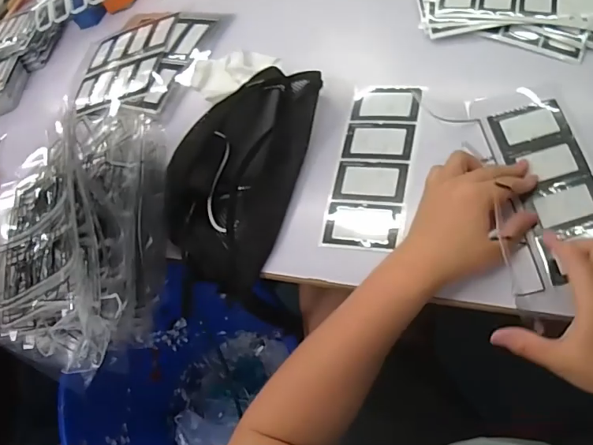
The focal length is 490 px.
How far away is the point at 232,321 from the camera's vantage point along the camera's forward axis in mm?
1202

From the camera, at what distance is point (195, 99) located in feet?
2.285

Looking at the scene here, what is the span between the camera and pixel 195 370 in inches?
45.70

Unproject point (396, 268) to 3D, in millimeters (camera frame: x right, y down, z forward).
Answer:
(92, 42, 436)

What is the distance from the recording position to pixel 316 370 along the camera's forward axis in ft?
1.388

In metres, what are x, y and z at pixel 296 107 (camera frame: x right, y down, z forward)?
(-0.004, -0.138, 0.574)

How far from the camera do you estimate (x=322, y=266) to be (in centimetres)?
51.9

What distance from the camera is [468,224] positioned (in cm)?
41.6

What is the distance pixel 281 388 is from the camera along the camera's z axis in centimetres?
44.0

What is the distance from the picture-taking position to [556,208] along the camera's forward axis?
444mm

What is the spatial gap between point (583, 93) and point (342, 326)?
0.382m

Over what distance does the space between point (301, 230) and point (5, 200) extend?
0.510 meters

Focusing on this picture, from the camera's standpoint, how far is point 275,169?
0.579 meters

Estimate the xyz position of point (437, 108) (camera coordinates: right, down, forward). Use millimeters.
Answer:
(159, -136, 539)
